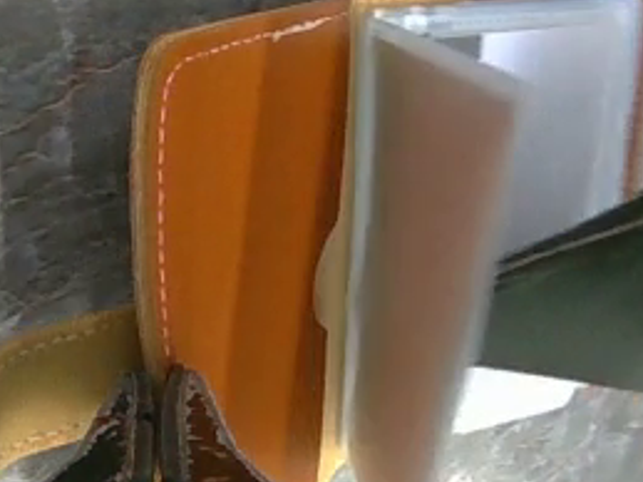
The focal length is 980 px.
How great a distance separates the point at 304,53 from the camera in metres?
0.17

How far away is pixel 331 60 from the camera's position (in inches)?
7.06

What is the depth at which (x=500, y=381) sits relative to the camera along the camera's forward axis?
0.833 feet

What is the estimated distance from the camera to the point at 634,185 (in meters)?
0.27

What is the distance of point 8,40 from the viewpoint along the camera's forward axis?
13.8 cm

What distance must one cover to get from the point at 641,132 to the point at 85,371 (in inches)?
6.59

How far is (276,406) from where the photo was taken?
187mm

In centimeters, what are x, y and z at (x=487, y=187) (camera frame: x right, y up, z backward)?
(2.6, 0.9, -16.4)

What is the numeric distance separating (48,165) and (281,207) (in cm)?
4.5

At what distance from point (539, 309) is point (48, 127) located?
10.2 centimetres

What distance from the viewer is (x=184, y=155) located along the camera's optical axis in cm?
15.0

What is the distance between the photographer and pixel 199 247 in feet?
0.51

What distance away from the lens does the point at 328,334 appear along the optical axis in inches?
7.69

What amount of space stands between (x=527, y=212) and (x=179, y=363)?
0.11 metres

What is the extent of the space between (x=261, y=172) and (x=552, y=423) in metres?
0.16

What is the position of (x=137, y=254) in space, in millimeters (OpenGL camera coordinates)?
(-27, -2, -143)

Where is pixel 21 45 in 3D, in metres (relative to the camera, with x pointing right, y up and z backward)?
(-0.044, 0.029, -0.140)

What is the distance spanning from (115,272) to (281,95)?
42 mm
